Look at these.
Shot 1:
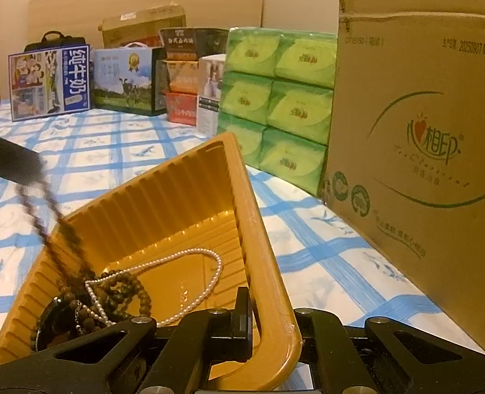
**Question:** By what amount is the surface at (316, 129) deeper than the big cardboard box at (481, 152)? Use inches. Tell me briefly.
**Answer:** About 10.7 inches further away.

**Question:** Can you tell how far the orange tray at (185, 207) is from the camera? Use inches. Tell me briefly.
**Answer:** Depth: 13.0 inches.

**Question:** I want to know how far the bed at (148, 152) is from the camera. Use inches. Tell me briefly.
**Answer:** It's roughly 26.9 inches from the lens.

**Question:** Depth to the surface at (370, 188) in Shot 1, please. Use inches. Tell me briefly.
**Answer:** It's 15.7 inches away.

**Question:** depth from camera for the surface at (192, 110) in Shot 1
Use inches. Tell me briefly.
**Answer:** The surface at (192, 110) in Shot 1 sits about 34.2 inches away.

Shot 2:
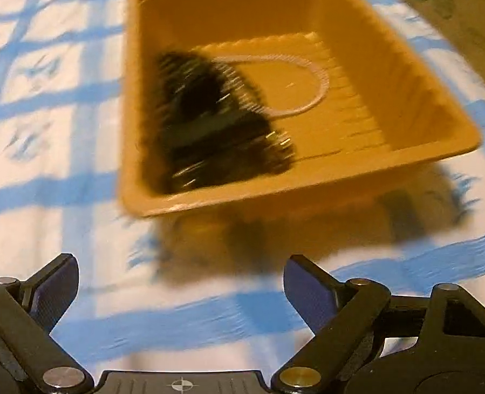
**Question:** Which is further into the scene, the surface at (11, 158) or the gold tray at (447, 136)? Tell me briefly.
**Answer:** The surface at (11, 158) is further away.

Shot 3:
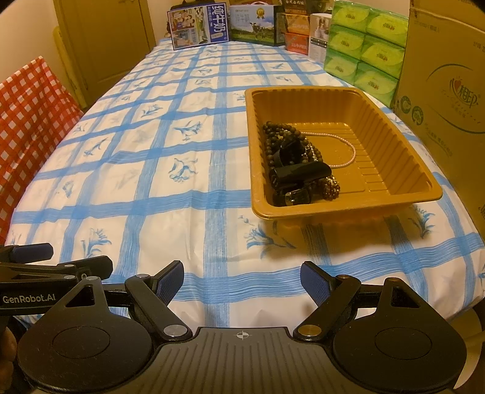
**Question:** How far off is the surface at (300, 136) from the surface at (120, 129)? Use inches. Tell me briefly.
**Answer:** Looks like 15.0 inches.

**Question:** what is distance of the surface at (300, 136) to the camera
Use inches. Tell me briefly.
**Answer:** Close to 11.0 inches.

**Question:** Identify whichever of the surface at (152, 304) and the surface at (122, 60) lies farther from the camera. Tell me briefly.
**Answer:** The farther one is the surface at (122, 60).

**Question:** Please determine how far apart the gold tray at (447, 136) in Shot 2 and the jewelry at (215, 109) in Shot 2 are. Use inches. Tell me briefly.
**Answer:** Roughly 6.3 inches in a straight line.

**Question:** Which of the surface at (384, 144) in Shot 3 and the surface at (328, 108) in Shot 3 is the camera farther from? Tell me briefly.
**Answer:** The surface at (328, 108) in Shot 3, by depth.

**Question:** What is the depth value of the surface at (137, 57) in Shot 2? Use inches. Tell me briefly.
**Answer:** 10.9 inches or so.

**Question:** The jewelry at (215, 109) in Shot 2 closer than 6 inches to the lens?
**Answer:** no

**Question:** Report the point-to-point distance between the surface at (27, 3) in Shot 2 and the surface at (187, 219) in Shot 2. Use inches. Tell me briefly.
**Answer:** I'd say 18.3 inches.

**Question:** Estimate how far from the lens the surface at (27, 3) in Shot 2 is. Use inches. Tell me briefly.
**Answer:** Estimated at 19.1 inches.

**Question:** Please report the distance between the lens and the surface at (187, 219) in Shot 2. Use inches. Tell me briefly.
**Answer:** Approximately 10.3 inches.

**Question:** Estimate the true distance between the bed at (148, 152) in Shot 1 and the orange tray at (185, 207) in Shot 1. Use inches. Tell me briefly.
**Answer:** It comes to 15.5 inches.

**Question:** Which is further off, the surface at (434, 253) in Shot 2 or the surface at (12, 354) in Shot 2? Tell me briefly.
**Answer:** The surface at (434, 253) in Shot 2.

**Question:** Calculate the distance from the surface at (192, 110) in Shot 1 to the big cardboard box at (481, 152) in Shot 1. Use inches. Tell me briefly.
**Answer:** I'd say 29.0 inches.

